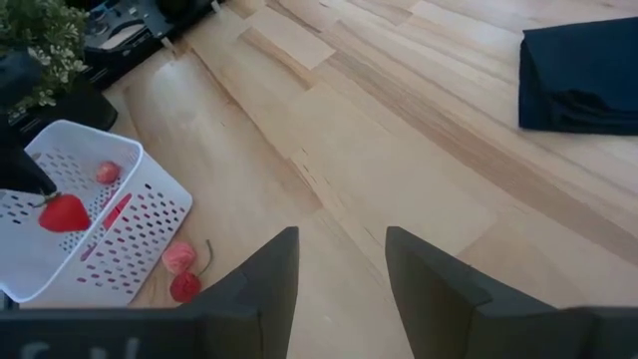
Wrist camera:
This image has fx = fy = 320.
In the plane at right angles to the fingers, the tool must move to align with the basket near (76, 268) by 20.4 centimetres to the left and 10.1 centimetres down.
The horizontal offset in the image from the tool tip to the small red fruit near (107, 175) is 27.6 centimetres to the left.
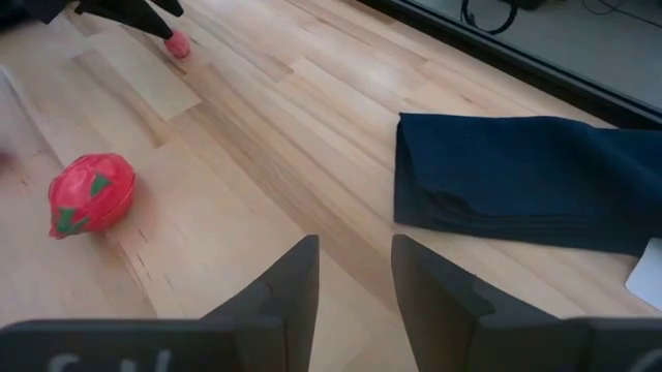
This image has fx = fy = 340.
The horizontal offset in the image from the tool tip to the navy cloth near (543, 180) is 15.8 centimetres to the right.
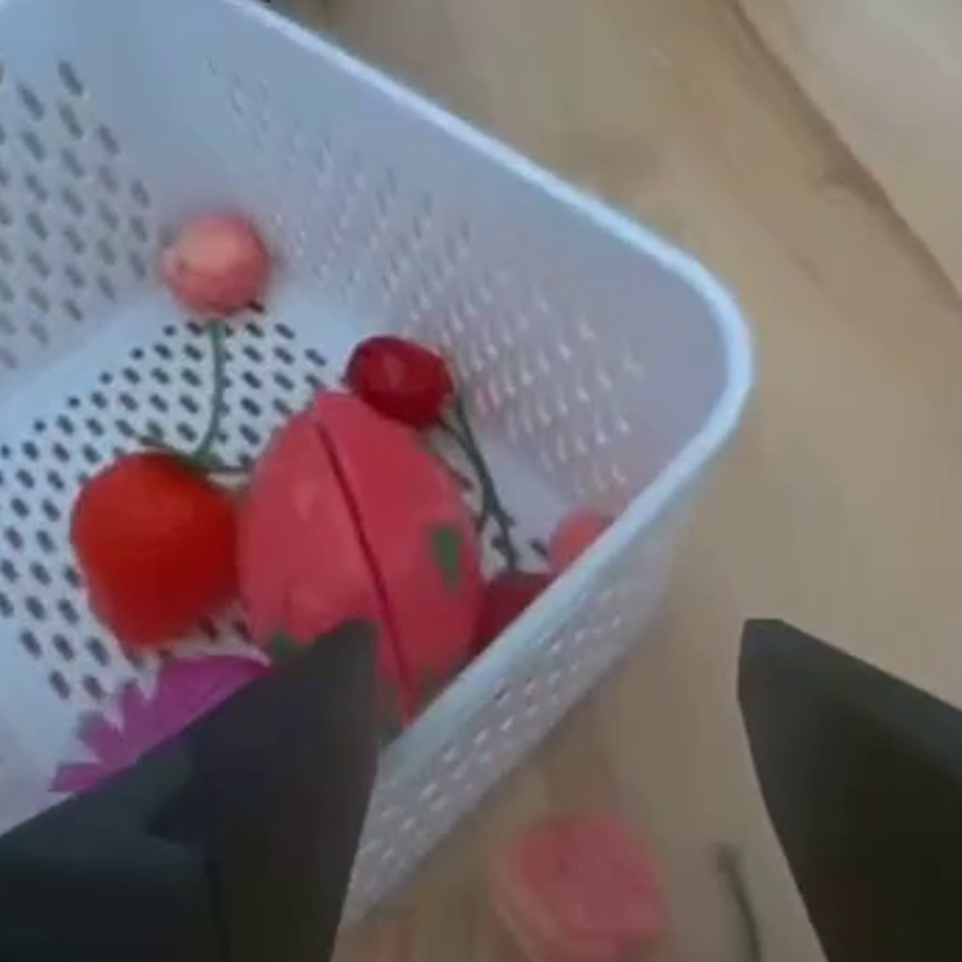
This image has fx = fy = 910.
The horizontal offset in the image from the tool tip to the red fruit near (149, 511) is 8.0 centimetres to the left.
